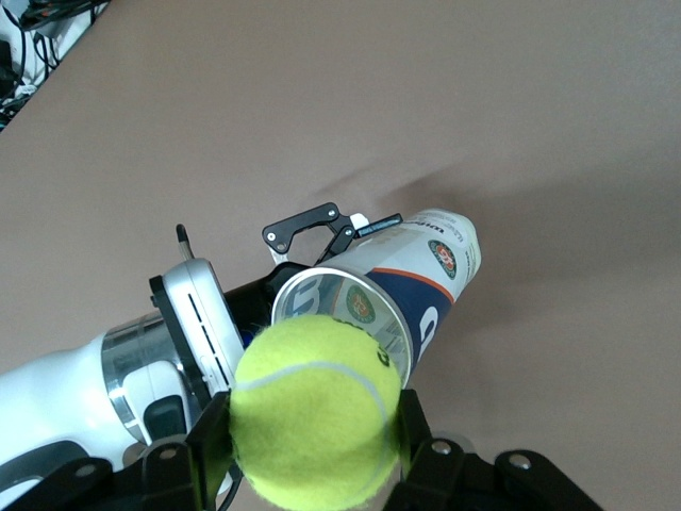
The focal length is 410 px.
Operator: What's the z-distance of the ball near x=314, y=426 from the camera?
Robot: 12.7cm, roughly.
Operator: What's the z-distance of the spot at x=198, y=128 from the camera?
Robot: 47.4cm, roughly.
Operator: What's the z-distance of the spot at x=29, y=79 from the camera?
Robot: 59.7cm, roughly.
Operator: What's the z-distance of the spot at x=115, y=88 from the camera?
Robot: 52.2cm, roughly.
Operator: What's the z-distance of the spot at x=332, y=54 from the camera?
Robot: 38.0cm, roughly.
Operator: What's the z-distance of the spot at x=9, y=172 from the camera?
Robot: 69.3cm, roughly.
